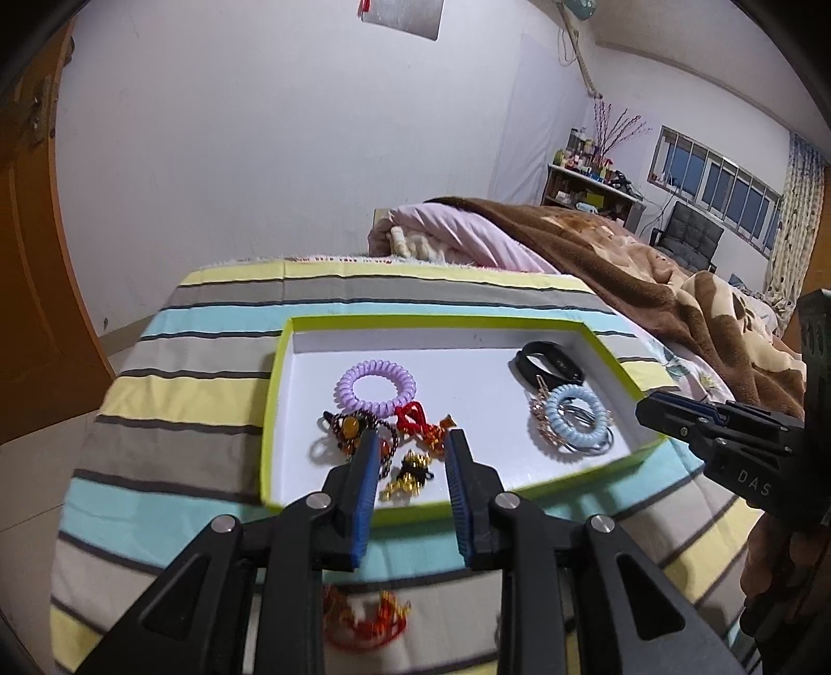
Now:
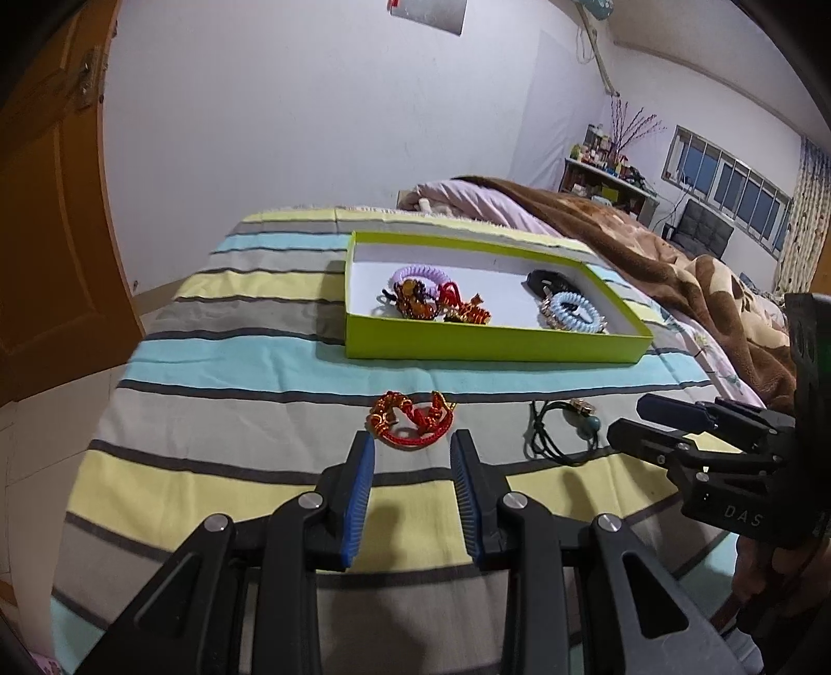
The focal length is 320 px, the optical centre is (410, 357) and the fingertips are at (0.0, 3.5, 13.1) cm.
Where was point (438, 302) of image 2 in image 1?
[395, 432]
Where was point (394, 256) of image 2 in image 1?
[346, 343]
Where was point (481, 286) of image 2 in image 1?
[458, 377]
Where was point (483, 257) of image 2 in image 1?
[460, 333]
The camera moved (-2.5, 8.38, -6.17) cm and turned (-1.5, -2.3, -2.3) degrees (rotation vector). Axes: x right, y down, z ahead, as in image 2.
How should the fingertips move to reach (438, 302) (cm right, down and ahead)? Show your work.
Match in image 1: (395, 432)
Lens distortion: small
With the camera's turn undone = (395, 432) rotated by (1.5, 2.3, 2.3) degrees = (405, 423)
Parallax in y = 423 - 302 = 121 px
Pixels from centre = 423 - 357 = 66 px
Depth = (focal length × move down - pixels from centre × move ahead) / parallax = (320 × 8.38 - 66 × (-6.17)) / 121 = (2681.6 - (-407.22)) / 121 = 3088.82 / 121 = 25.5 cm
Right of the camera = (x - centre x) × depth / focal length = (438 - 410) × 25.5 / 320 = 2.2 cm
Down from the camera = (y - centre y) × depth / focal length = (302 - 357) × 25.5 / 320 = -4.4 cm
From the fingertips = (right, down, depth) - fingertips = (2.2, -4.4, 25.5) - (0.0, 3.5, 13.1) = (2.2, -7.9, 12.4) cm
Between the fingers? no
